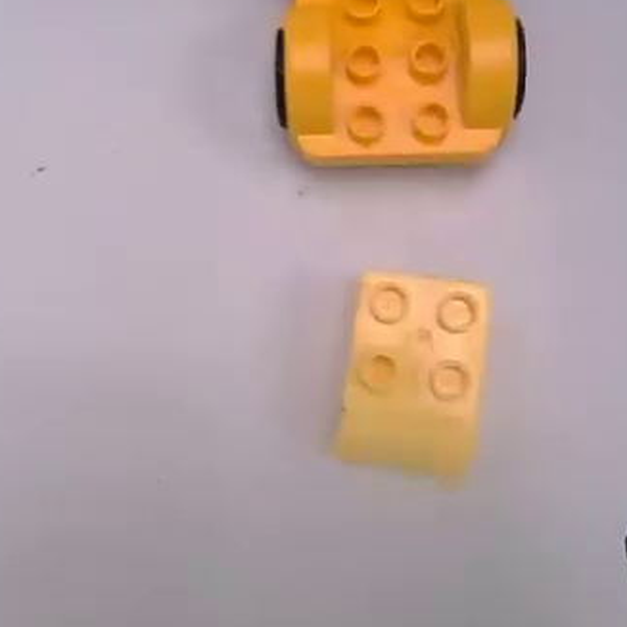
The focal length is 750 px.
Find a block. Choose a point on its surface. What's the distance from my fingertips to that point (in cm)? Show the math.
Where the fingertips would meet: pixel (269, 524), depth ≈ 9.5 cm
Block: pixel (413, 388), depth ≈ 17.4 cm
Ahead = object depth - fingertip depth = 17.4 - 9.5 = 7.9 cm
Right of the fingertips ≈ 3.4 cm
Down from the fingertips ≈ -0.3 cm
Total distance = √(ahead² + right² + down²) = √(7.9² + 3.4² + (-0.3)²) = 8.6 cm
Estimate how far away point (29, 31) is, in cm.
22.5
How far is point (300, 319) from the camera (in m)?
0.200
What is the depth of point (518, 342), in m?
0.193
